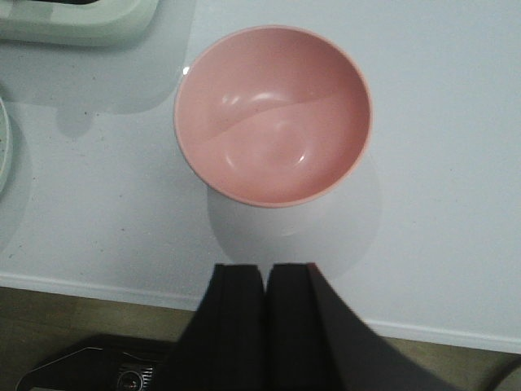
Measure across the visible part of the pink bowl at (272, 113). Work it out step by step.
True size ≈ 13.4 cm
Edge pixels: (174, 116), (369, 116)
Size in the image = 369 - 174 = 195 px
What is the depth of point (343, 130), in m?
0.300
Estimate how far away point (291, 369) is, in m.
0.075
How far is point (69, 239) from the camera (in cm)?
31.0
